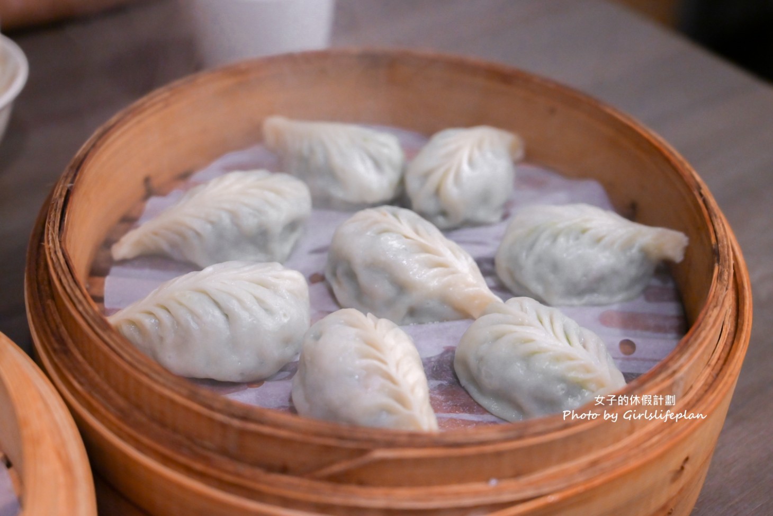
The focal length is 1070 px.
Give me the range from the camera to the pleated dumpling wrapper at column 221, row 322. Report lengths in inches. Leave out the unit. 14.8
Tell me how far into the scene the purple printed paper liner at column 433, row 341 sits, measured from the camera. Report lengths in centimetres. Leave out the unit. 40.2
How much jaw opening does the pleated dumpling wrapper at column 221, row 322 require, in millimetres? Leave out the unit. 41
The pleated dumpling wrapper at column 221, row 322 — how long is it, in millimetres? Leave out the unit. 66
